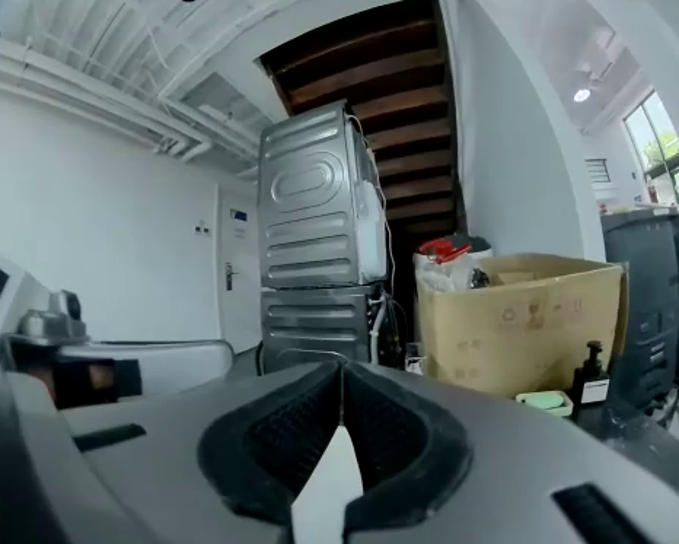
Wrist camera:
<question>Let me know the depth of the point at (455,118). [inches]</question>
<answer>It's roughly 52.0in from the lens.</answer>
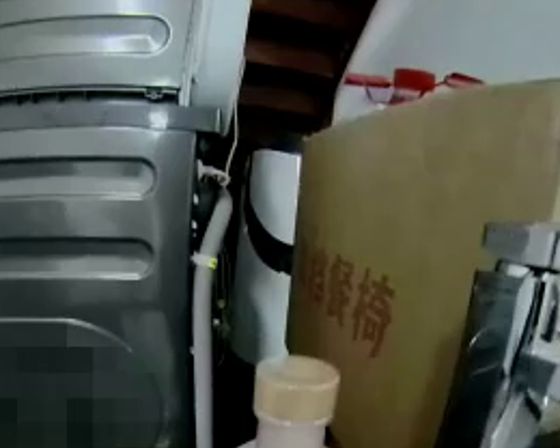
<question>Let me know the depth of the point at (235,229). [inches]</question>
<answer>It's roughly 51.7in from the lens.</answer>
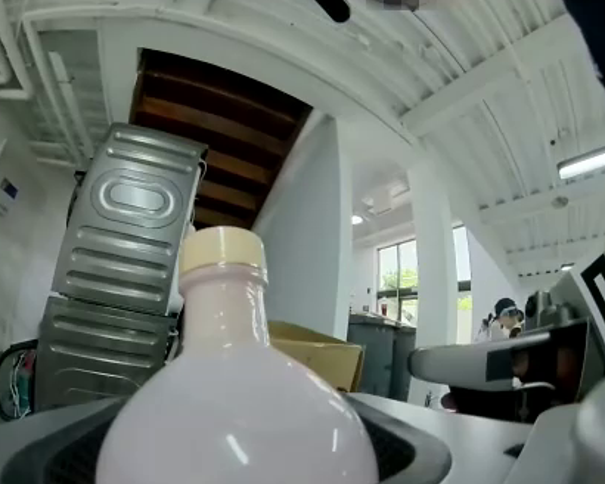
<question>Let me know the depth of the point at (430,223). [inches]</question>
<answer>It's roughly 69.6in from the lens.</answer>
